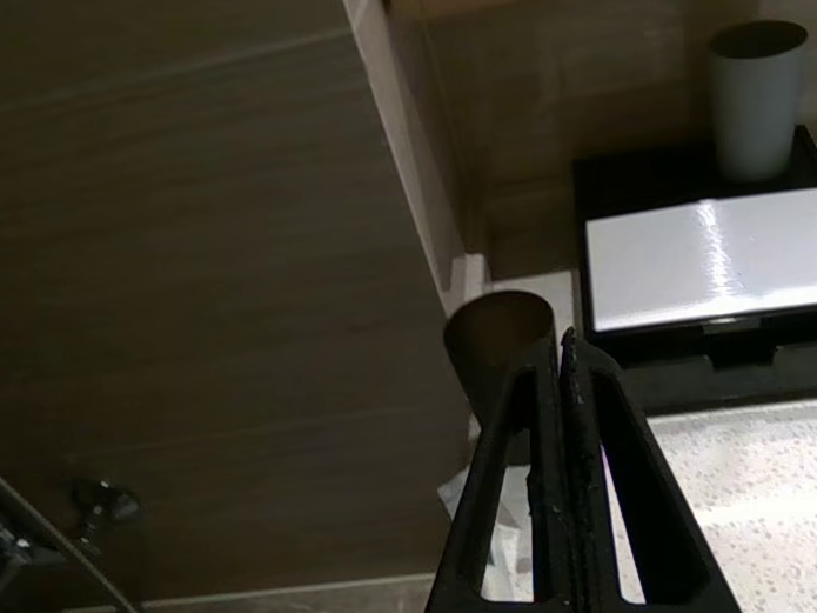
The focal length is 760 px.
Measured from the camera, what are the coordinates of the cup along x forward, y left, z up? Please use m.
[0.618, -0.211, 0.291]
